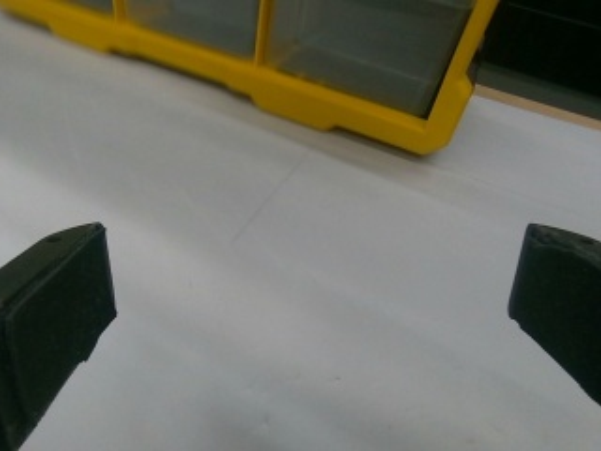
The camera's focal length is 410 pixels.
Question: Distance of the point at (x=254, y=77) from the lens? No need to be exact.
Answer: approx. 28 centimeters

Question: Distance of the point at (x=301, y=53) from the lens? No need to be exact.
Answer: approx. 27 centimeters

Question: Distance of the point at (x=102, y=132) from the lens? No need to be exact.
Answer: approx. 24 centimeters

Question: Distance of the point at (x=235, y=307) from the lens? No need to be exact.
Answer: approx. 16 centimeters

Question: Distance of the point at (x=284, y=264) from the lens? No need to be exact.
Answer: approx. 19 centimeters

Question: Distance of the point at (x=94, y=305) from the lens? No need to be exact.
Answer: approx. 8 centimeters

